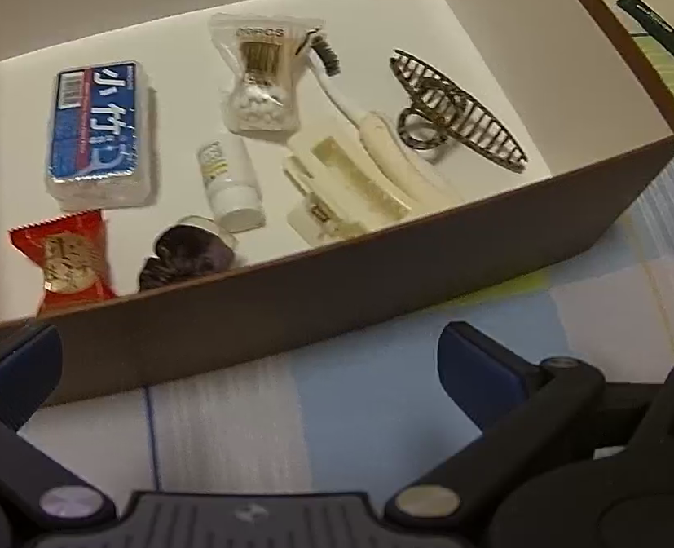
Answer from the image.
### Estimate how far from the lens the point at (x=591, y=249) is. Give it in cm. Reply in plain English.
The z-distance from the camera to the point at (x=591, y=249) is 33.9 centimeters.

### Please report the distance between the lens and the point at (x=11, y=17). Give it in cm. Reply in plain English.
From where the picture was taken, the point at (x=11, y=17) is about 32.0 centimeters away.

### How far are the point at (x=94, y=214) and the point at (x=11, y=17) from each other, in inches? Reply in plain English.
Going straight from the point at (x=94, y=214) to the point at (x=11, y=17) covers 6.0 inches.

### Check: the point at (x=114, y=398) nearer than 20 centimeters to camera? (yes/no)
No.

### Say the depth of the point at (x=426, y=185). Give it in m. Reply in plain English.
Looking through the camera, the point at (x=426, y=185) is about 0.324 meters away.

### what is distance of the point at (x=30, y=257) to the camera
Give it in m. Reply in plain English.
The camera sees the point at (x=30, y=257) at a depth of 0.288 meters.

